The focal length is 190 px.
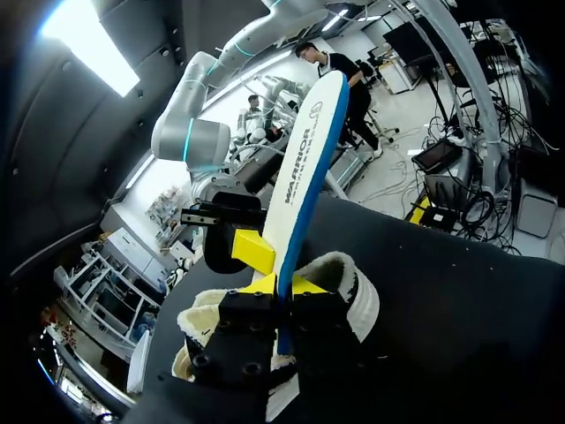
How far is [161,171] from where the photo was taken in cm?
377.4

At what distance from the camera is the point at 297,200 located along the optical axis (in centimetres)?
9.5

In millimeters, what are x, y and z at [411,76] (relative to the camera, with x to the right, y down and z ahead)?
(2578, -2658, 2391)

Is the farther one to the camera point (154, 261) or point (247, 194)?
point (154, 261)

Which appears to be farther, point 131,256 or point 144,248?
point 144,248

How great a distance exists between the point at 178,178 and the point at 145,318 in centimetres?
314.2

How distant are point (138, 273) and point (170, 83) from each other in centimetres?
402.8

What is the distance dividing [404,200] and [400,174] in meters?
0.332

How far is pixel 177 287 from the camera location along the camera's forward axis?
586mm

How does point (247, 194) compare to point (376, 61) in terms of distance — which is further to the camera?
point (376, 61)

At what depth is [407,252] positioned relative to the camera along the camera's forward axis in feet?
0.474

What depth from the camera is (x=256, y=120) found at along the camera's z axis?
1.406 metres

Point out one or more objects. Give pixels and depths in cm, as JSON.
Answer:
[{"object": "insole", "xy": [305, 150], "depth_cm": 10.0}]

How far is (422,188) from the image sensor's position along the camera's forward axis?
1065 millimetres

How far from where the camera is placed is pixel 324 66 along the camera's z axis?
1459 millimetres

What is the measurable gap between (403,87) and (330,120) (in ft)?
13.152

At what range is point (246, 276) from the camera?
12.35 inches

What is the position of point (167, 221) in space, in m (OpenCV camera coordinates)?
(-2.859, 0.331, 3.916)
